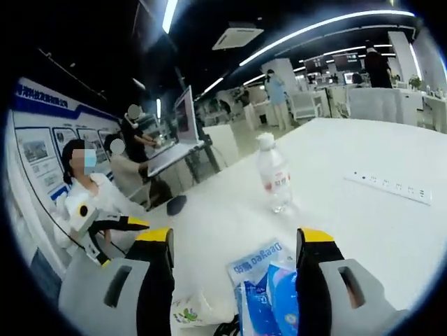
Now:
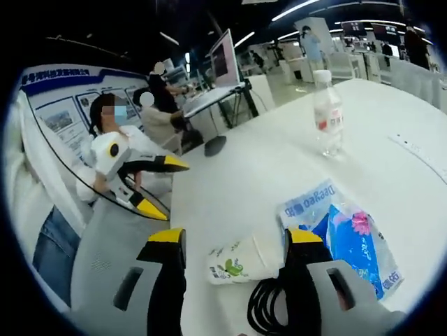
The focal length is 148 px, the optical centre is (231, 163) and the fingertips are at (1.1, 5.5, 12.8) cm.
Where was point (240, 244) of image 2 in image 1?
[192, 298]
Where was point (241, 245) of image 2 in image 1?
[193, 299]
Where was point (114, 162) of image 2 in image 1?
[84, 222]
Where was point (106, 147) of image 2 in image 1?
[76, 208]
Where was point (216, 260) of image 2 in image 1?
[176, 309]
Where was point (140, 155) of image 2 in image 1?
[106, 215]
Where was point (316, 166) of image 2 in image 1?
[266, 223]
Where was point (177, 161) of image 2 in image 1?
[140, 221]
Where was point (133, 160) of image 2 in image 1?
[101, 219]
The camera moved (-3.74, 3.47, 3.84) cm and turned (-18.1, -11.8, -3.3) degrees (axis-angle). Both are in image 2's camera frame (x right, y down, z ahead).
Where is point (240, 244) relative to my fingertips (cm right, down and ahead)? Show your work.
Match in image 1: (192, 298)
Lens distortion: too large to triangulate
Depth ~ 14.4 cm
Right of the camera ~ 1.0 cm
Down from the camera ~ 8.8 cm
Offset = (right, down, depth) - fingertips = (1.0, 8.8, 14.4) - (1.1, 5.5, 12.8) = (-0.1, 3.3, 1.6) cm
Is that point where the fingertips would close? no
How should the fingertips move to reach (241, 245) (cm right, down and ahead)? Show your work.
Match in image 1: (193, 299)
Lens distortion: too large to triangulate
Depth ~ 14.2 cm
Right of the camera ~ 1.0 cm
Down from the camera ~ 8.8 cm
Offset = (right, down, depth) - fingertips = (1.0, 8.8, 14.2) - (1.1, 5.5, 12.8) = (-0.1, 3.3, 1.4) cm
Is that point where the fingertips would close? no
